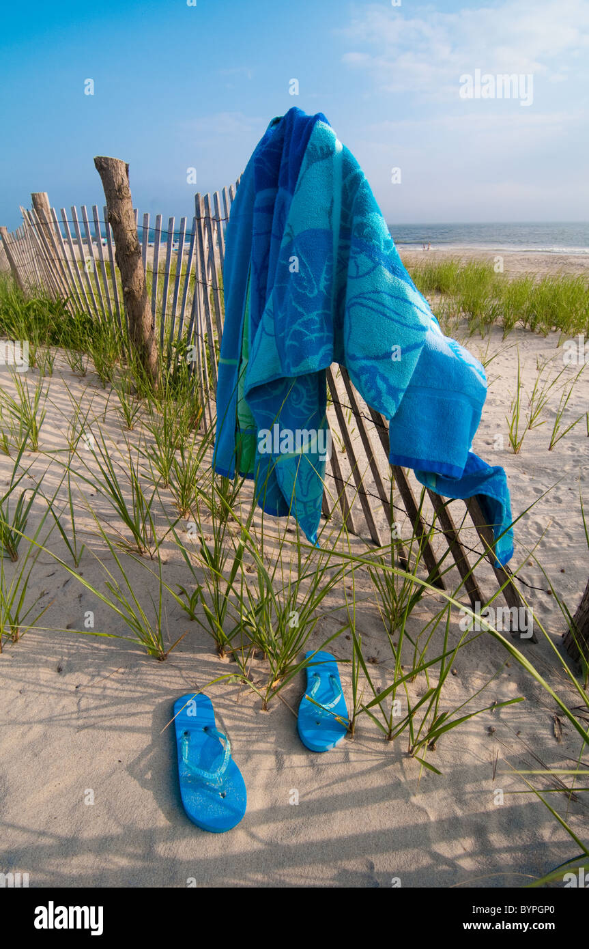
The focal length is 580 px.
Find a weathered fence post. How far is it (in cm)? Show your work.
Location: (130, 260)
Opposite edges: (109, 158), (155, 386)
Apparent size = sqrt((155 - 109)**2 + (386 - 158)**2) = 233 px
Real size ~ 92.7 cm
Depth = focal length * real size / apparent size = 580 * 92.7 / 233 = 230.8 cm
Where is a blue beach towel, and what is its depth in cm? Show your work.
Location: (331, 317)
Opposite edges: (259, 143), (498, 560)
Apparent size = sqrt((498 - 259)**2 + (560 - 143)**2) = 481 px
Real size ~ 91.3 cm
Depth = focal length * real size / apparent size = 580 * 91.3 / 481 = 110.1 cm
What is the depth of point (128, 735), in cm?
114.1
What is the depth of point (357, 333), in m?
1.07
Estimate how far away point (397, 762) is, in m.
1.12
